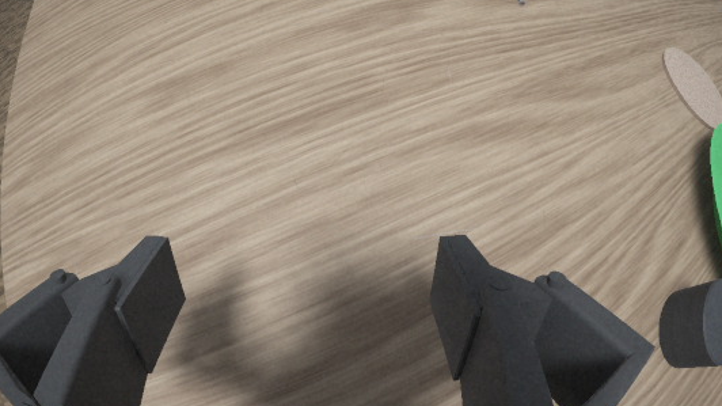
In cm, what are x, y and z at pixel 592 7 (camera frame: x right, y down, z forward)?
(21.1, -17.5, 24.9)

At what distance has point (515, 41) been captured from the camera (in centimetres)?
21.9

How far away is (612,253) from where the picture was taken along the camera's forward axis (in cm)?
16.8

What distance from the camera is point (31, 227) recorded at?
0.154 metres

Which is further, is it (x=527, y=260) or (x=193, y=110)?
(x=193, y=110)

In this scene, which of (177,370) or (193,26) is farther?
(193,26)

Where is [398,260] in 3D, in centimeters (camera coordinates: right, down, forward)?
(1.7, 2.6, 16.2)

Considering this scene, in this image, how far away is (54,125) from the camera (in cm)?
18.0

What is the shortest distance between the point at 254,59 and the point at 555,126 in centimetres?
18.6

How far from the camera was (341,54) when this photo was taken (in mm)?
204

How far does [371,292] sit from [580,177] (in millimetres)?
136

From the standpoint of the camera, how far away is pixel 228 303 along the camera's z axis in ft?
0.494

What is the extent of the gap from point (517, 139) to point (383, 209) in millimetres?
89

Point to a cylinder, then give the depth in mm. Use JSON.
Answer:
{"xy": [700, 325], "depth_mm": 120}

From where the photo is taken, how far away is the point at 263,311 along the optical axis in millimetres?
150

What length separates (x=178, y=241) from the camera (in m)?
0.159

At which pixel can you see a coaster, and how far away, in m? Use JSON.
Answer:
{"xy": [694, 88], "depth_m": 0.223}

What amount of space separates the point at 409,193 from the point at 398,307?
0.054m
